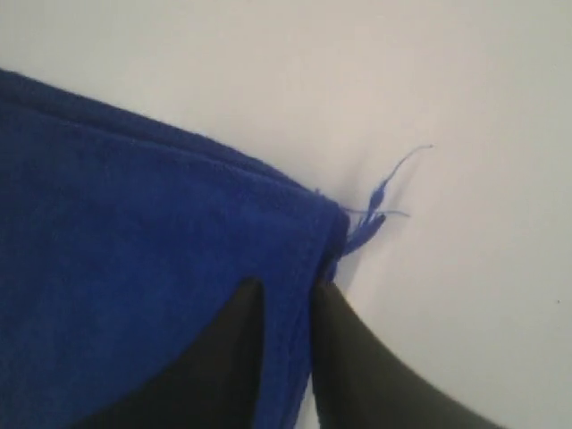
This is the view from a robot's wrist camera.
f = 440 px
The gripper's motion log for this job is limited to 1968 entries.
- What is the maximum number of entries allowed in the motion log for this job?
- The motion log may hold at most 1968 entries.
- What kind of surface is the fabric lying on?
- It is lying on a plain, pale, smooth surface.
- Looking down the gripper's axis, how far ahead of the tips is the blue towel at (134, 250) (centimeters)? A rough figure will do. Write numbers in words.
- six centimetres
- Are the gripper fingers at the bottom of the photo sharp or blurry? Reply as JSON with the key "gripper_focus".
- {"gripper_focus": "blurry"}
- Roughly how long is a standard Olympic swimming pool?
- 50 metres
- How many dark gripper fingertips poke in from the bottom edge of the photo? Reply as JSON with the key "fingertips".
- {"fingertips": 2}
